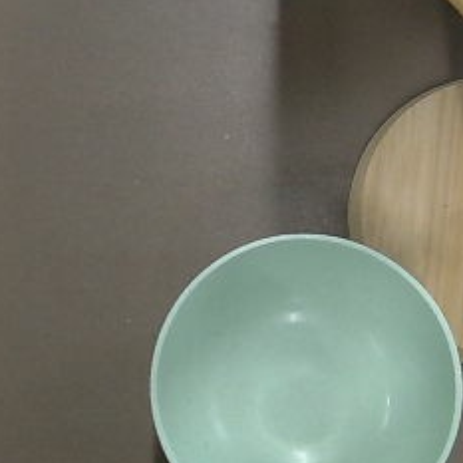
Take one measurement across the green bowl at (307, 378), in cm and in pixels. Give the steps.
Physical size: about 13.4 cm
Opposite edges: (152, 389), (462, 389)
Apparent size = 462 - 152 = 310 px
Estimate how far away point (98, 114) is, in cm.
48.3
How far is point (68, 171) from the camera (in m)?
0.477
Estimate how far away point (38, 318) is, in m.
0.462
